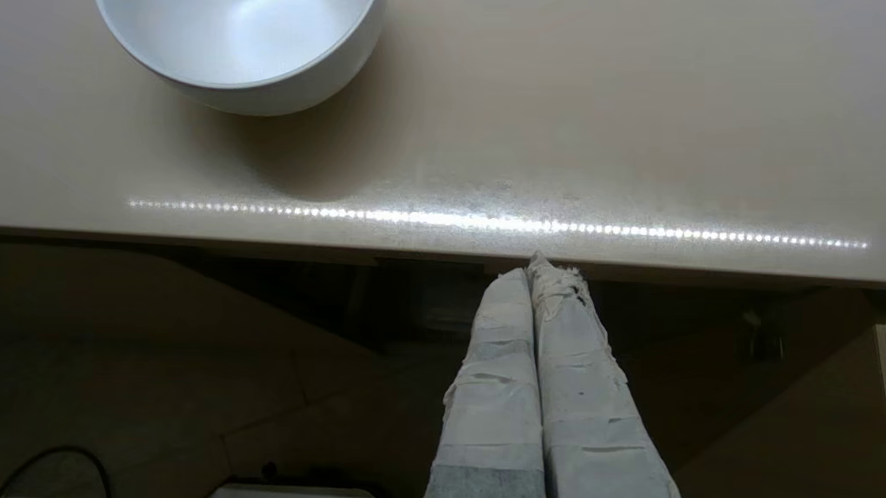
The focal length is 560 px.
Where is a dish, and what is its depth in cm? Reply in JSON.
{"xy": [240, 42], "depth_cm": 26.3}
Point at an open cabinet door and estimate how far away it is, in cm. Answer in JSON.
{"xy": [813, 485], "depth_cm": 36.1}
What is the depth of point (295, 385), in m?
1.176
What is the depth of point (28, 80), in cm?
27.4
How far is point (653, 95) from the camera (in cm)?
27.8
